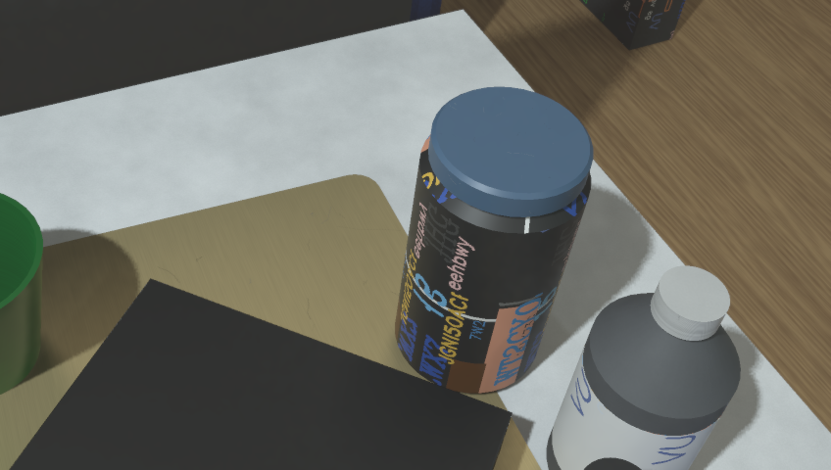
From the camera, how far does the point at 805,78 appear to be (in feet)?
6.397

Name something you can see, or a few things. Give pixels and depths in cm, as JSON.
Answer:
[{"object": "bottle", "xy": [650, 378], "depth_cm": 43.2}]

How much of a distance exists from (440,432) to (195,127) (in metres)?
0.289

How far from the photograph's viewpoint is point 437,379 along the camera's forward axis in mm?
537

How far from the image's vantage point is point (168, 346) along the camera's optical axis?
49.8 cm

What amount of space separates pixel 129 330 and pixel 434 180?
17.2 cm

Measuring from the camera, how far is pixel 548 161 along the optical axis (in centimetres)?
44.9

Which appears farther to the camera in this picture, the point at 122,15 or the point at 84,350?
the point at 122,15

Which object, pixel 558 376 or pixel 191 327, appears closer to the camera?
pixel 191 327

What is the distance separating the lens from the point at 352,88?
0.705 m

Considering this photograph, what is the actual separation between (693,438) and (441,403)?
119 millimetres

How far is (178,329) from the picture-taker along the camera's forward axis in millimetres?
505

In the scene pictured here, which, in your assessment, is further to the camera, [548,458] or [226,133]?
[226,133]

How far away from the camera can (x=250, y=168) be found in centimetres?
64.3

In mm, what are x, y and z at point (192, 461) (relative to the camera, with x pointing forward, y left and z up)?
(458, 100, -102)

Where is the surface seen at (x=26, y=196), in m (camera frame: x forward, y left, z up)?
(0.608, 0.232, 0.023)

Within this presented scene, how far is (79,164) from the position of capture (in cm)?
62.9

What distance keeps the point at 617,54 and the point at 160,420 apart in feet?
5.288
